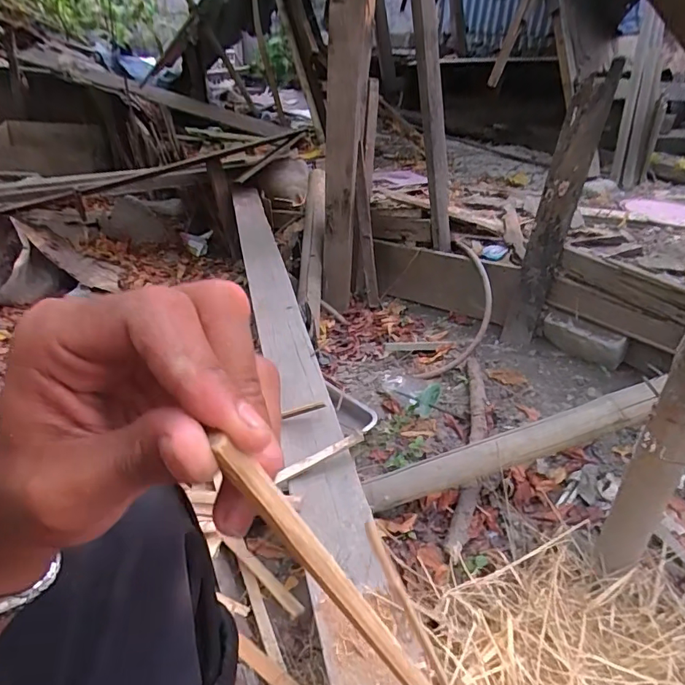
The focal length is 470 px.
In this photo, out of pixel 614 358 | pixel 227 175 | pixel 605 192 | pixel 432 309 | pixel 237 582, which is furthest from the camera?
pixel 227 175

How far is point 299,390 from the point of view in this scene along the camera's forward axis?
900 mm

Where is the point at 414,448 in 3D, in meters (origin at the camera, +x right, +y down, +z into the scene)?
(0.162, 0.240, 1.067)

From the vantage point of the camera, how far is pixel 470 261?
4.787ft

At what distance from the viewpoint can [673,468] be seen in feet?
2.072

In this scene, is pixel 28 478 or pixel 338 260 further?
pixel 338 260

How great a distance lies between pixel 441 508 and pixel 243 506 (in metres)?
0.886

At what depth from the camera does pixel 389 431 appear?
44.69 inches

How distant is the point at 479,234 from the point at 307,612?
117.2 centimetres

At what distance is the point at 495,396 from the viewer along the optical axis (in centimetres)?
119.0

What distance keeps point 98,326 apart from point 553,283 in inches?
50.68

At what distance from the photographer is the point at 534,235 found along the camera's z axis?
1.191 meters

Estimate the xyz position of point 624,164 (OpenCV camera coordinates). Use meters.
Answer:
(1.192, -0.751, 1.993)

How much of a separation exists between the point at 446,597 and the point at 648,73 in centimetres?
200.8

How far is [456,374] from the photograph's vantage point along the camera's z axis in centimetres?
126.1

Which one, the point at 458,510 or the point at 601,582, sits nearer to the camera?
the point at 601,582

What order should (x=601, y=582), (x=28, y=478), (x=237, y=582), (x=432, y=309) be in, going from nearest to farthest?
1. (x=28, y=478)
2. (x=601, y=582)
3. (x=237, y=582)
4. (x=432, y=309)

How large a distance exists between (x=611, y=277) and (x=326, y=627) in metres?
0.996

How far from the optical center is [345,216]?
1484 mm

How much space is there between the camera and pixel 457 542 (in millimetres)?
861

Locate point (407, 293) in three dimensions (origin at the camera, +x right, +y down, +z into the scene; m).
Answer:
(0.226, -0.169, 1.629)

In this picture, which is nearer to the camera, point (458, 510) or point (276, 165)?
point (458, 510)

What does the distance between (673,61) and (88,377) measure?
294.2cm
